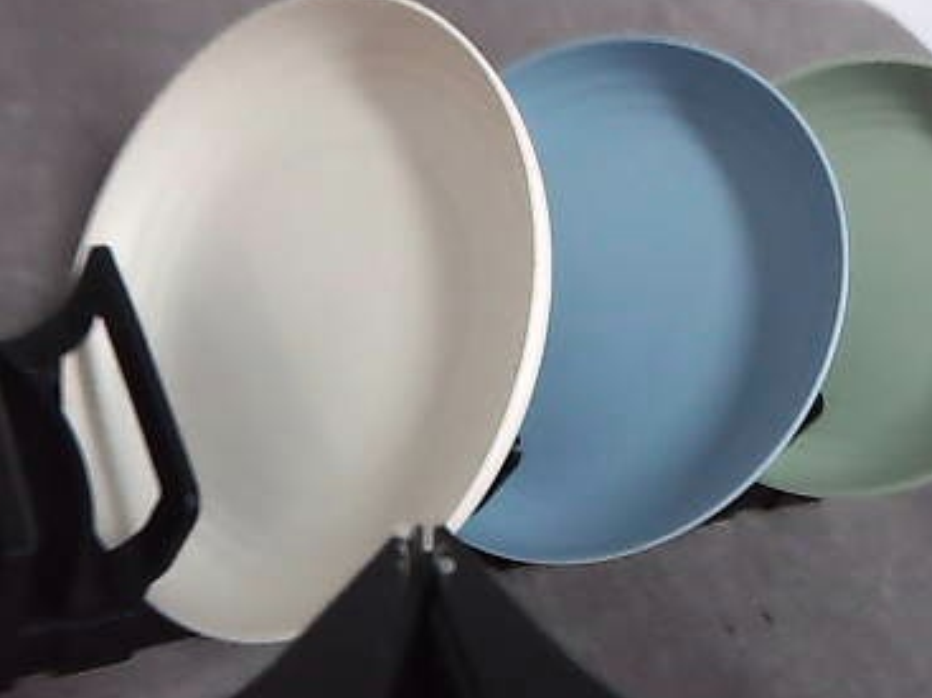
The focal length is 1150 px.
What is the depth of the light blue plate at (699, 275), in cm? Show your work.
Physical span: about 18.5 cm
Opposite edges: (641, 548), (688, 45)
Span in the image = sqrt((688 - 641)^2 + (548 - 45)^2) = 505 px
Depth = focal length * physical span / span in the image = 1150 * 18.5 / 505 = 42.1 cm
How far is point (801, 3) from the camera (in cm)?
103.4
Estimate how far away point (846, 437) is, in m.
0.505
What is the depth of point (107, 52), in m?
0.586
